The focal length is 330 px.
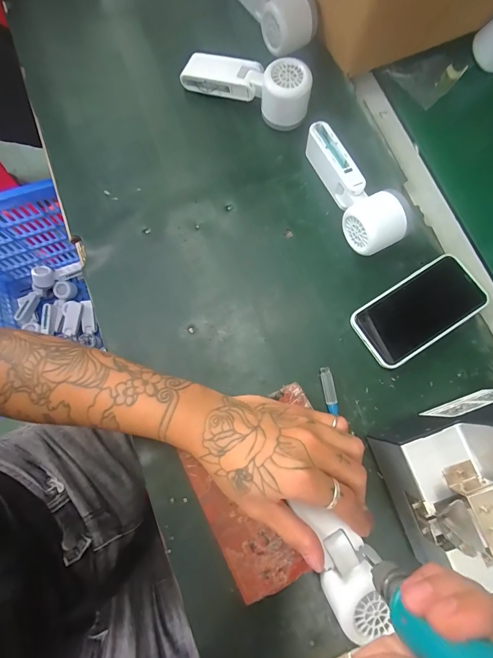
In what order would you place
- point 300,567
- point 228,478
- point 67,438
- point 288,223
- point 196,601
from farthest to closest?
point 67,438 → point 288,223 → point 196,601 → point 300,567 → point 228,478

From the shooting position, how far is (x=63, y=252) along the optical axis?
1.025m

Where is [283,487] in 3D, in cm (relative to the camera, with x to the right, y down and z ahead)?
(2.6, 11.1, 23.4)

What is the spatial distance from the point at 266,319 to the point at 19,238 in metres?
0.847

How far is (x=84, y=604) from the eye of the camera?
0.372 m

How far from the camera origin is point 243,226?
0.399m

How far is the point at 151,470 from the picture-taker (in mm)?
353

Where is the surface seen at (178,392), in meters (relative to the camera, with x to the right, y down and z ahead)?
(-0.057, 0.054, 0.282)

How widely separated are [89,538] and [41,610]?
0.271ft

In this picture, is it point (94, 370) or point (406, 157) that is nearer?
point (94, 370)

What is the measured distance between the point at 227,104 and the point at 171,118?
0.079 m

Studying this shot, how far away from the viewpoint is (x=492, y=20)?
0.447 meters

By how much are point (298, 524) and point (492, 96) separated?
2.238ft

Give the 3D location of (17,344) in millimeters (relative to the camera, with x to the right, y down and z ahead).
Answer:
(-201, 14, 292)

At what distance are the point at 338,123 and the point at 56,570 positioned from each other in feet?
2.074

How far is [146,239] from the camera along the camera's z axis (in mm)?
387

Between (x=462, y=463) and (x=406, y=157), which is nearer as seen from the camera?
(x=462, y=463)

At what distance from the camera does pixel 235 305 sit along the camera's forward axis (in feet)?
1.260

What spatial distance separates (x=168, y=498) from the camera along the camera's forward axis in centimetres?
33.0

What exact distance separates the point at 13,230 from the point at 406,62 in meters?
0.923

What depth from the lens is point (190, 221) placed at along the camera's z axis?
0.394 meters

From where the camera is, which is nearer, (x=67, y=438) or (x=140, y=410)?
(x=140, y=410)

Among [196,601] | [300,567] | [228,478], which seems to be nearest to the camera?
[228,478]
